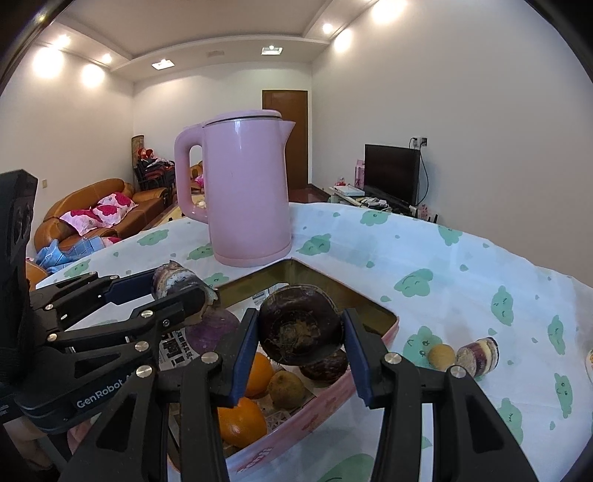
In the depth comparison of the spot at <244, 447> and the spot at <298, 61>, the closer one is the spot at <244, 447>.
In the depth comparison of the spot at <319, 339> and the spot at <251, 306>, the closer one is the spot at <319, 339>.
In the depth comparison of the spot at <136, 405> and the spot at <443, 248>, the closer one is the spot at <136, 405>.
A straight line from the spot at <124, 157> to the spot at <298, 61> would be 3.692 metres long.
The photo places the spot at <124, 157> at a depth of 2.855 metres.
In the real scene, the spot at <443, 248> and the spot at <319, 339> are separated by 0.290 metres, point to point.
